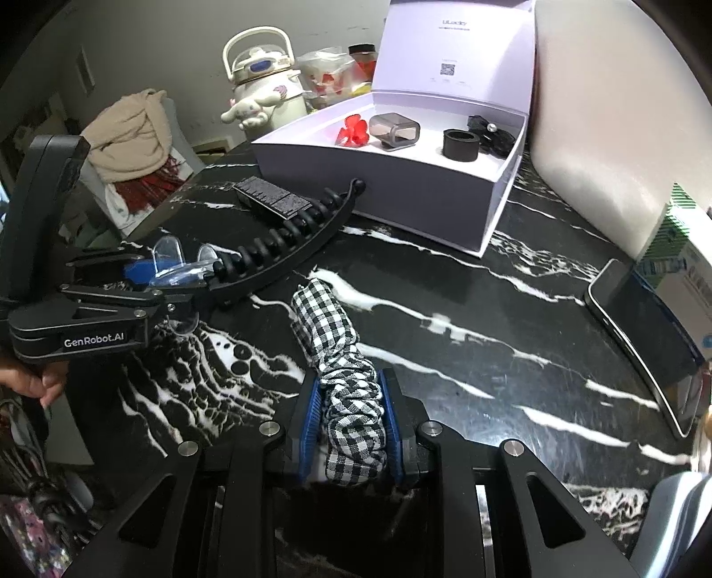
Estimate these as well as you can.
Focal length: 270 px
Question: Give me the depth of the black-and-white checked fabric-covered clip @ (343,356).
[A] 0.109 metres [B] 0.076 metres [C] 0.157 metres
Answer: A

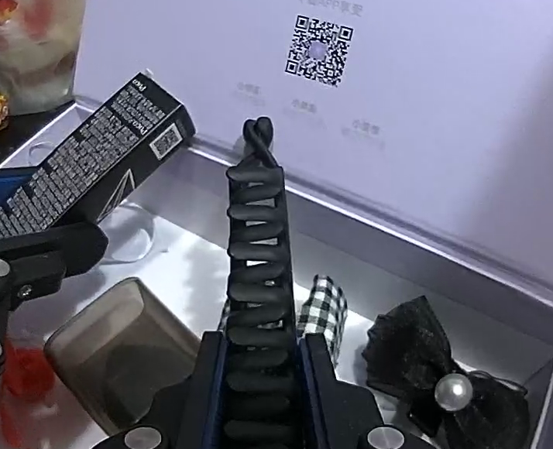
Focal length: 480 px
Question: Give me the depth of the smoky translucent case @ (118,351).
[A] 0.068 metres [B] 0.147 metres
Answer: B

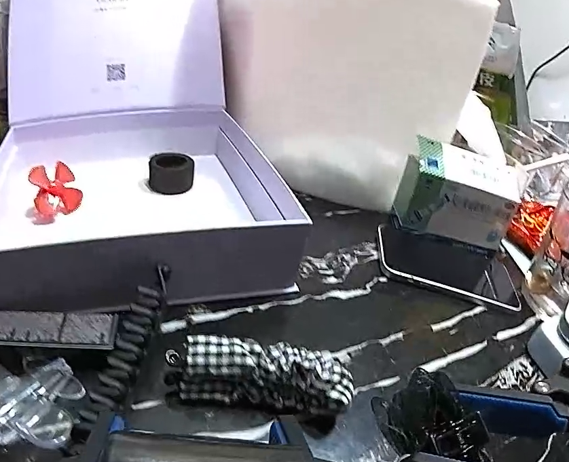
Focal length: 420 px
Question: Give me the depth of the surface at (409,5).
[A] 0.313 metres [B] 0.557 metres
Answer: A

